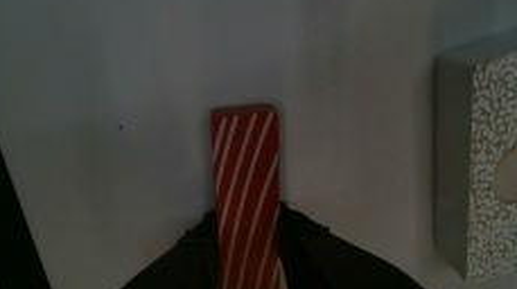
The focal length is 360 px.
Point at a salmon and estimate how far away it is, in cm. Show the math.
Position in the image: (249, 217)
Endpoints: (220, 221), (276, 221)
Span in pixels = 276 - 220 = 56 px
Real span ≈ 2.0 cm
Depth = focal length · real span / span in pixels = 360 · 2.0 / 56 = 12.9 cm
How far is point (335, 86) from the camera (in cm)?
13.3
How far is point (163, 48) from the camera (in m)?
0.12
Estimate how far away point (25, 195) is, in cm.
13.4
